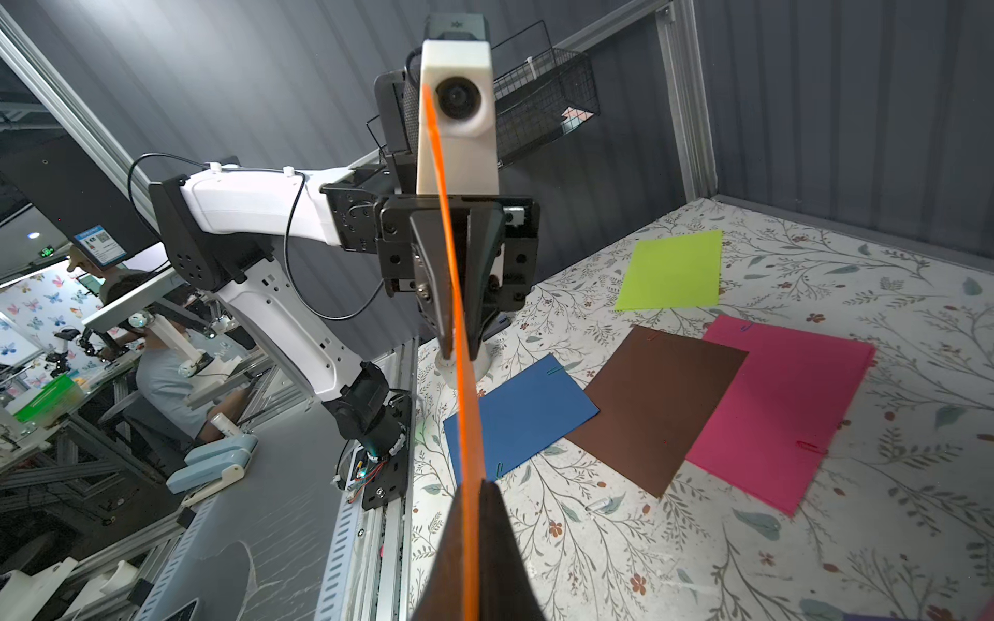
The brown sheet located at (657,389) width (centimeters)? 14.3 cm
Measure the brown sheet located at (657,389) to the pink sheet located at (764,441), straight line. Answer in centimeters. 11.5 cm
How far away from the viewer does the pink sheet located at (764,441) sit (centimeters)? 34.1 cm
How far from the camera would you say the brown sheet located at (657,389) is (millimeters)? 439 mm
